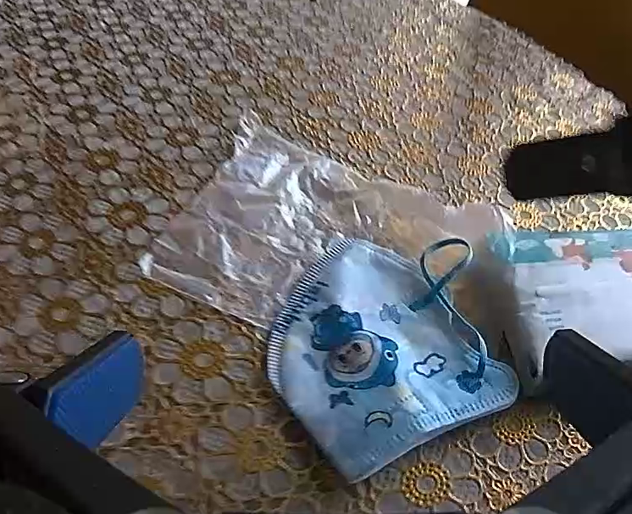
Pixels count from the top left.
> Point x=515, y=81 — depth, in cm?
About 43.9 centimeters
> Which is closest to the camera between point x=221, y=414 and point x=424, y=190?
Point x=221, y=414
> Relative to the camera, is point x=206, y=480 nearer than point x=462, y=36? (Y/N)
Y
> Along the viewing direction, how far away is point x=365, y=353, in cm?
About 26.0 centimeters
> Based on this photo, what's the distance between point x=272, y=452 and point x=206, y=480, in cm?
About 2.8 centimeters
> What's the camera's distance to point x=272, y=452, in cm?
About 23.7 centimeters
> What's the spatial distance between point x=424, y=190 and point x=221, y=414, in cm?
About 17.1 centimeters
